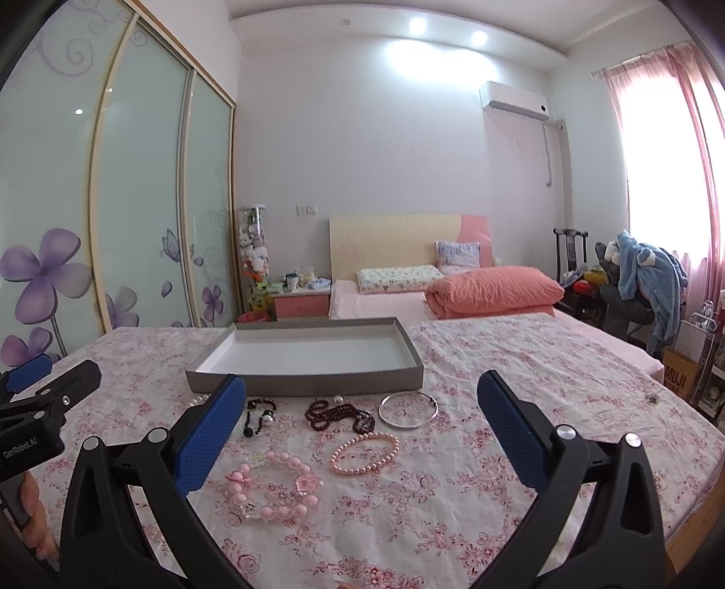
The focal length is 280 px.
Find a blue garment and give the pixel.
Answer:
[648,281]

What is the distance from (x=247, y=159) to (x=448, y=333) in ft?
8.002

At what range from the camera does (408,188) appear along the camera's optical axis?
2348mm

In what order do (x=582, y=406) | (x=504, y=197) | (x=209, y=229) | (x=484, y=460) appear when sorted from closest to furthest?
1. (x=484, y=460)
2. (x=582, y=406)
3. (x=209, y=229)
4. (x=504, y=197)

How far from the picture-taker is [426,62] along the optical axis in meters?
2.038

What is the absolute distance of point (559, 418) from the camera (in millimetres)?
237

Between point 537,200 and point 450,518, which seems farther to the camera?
point 537,200

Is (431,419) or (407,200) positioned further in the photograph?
(407,200)

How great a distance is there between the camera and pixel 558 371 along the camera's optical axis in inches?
13.19

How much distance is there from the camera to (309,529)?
0.493ft

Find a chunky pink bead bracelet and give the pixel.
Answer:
(274, 492)

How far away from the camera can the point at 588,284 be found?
169.8 centimetres

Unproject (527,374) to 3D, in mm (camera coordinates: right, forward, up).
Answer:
(241, 345, -118)

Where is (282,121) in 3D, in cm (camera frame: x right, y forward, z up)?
(-72.7, 212.6, 157.9)

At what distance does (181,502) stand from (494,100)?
10.057 ft

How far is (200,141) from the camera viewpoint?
5.101 feet

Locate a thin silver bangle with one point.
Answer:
(408,410)

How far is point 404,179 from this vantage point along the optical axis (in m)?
2.328

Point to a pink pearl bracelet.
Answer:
[365, 453]

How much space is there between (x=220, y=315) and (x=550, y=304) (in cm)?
225.7

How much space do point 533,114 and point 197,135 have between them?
3.149 meters
